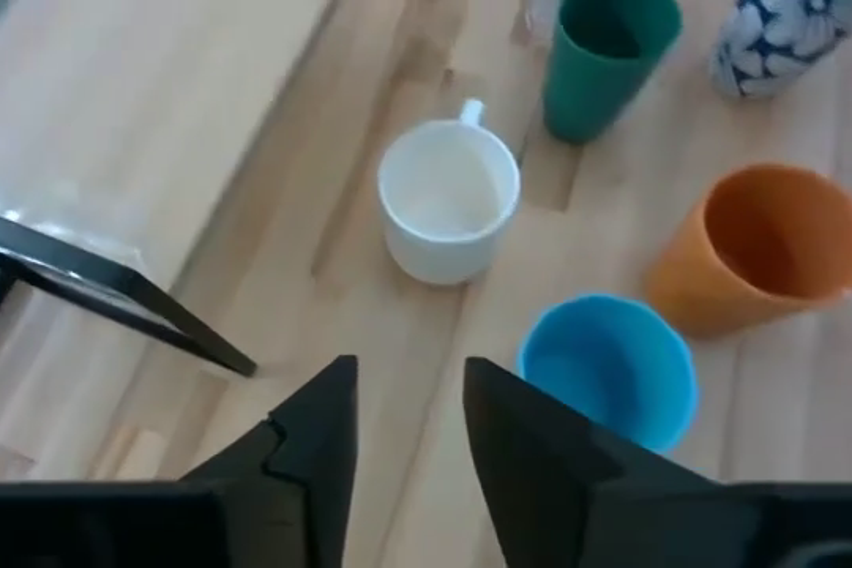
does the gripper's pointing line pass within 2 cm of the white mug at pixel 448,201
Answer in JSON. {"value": false}
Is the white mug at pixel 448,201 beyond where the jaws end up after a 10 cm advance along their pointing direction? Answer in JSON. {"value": true}
